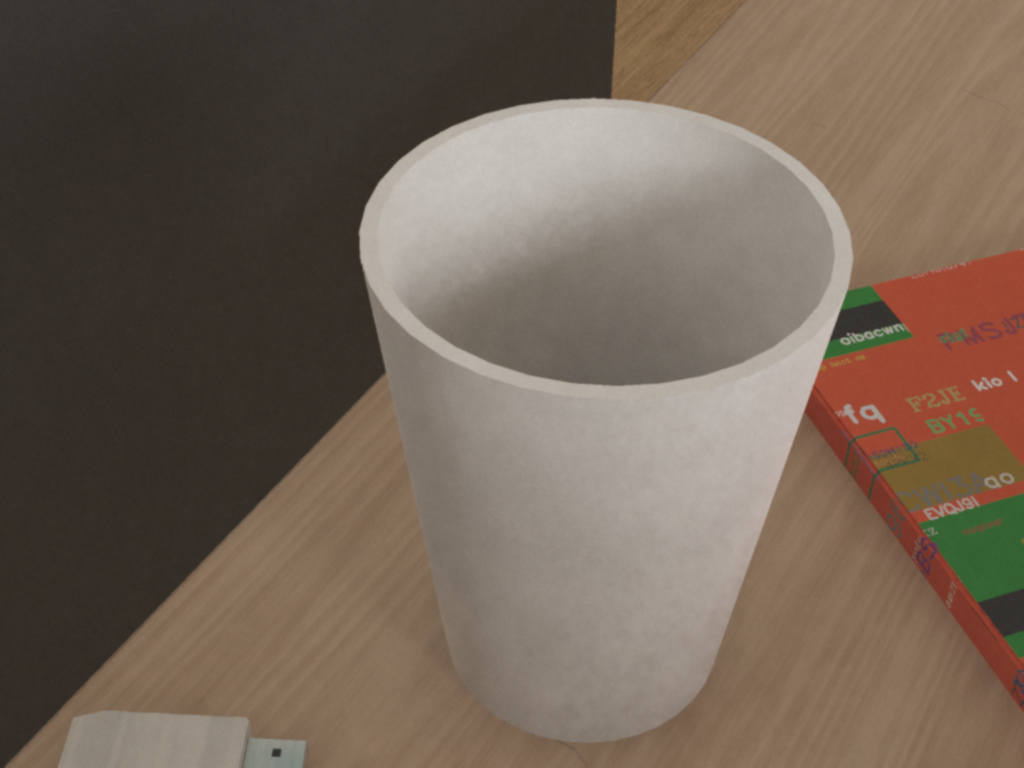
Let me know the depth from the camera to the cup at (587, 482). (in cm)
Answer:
Approximately 25.3 cm
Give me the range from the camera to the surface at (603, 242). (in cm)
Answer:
Approximately 31.3 cm
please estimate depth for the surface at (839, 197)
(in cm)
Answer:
Approximately 46.0 cm
